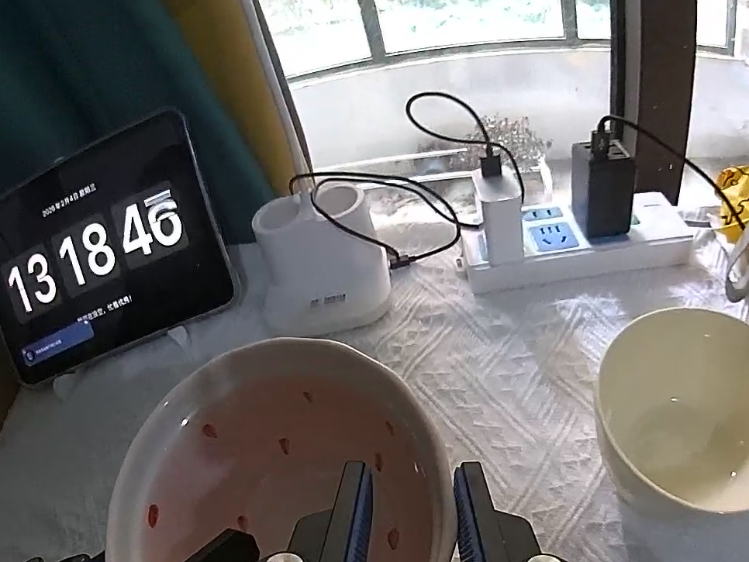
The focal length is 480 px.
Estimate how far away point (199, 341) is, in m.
0.37
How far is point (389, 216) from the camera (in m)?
0.43
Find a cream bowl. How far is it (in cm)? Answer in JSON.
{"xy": [704, 417], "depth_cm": 24.4}
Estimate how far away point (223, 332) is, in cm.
37.4
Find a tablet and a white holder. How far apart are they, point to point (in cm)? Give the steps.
Tablet: pixel (107, 246), depth ≈ 33.9 cm
White holder: pixel (324, 262), depth ≈ 35.5 cm
Gap across the image ≈ 19.2 cm
Depth gap = 35.5 - 33.9 = 1.6 cm
Total distance = √(gap across the image² + depth gap²) = √(19.2² + 1.6²) = 19.3 cm
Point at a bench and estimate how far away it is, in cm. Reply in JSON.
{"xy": [572, 386], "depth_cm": 28.9}
